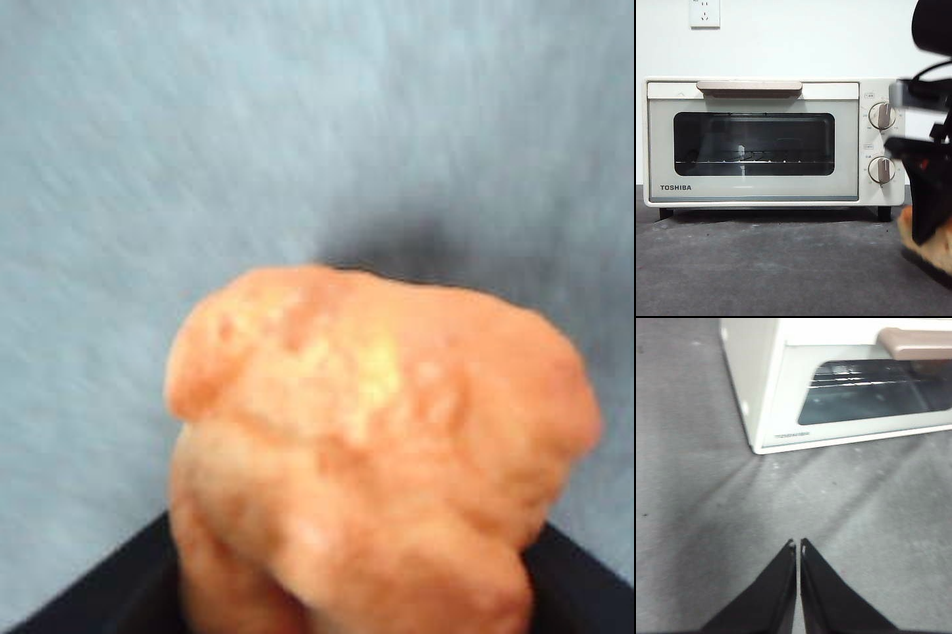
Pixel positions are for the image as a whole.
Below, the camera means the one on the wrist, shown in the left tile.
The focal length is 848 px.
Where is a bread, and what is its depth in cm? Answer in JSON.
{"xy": [376, 468], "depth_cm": 8.7}
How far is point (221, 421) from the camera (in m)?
0.09
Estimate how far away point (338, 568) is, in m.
0.08
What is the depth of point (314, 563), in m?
0.08
